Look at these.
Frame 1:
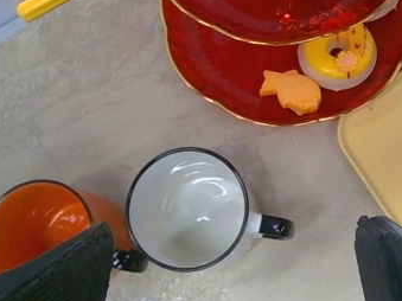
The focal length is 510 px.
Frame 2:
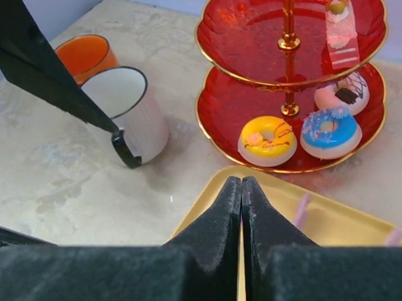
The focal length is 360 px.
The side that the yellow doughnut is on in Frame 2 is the right.
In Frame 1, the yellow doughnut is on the right.
